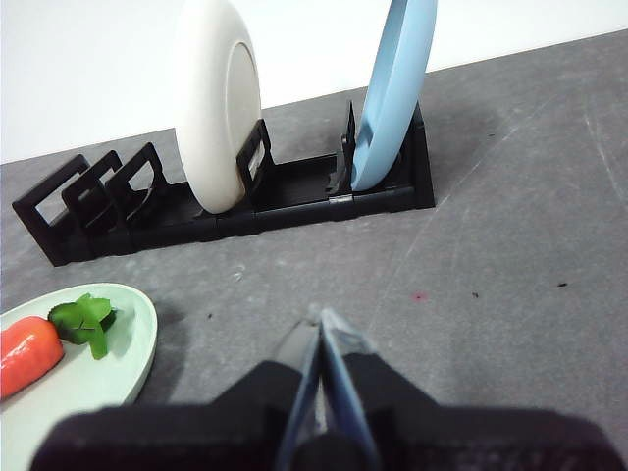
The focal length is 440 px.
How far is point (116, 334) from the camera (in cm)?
34.7
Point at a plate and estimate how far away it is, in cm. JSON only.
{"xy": [81, 385], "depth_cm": 30.9}
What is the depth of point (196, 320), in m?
0.340
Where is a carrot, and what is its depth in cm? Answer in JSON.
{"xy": [31, 348], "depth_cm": 31.1}
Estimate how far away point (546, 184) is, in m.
0.373
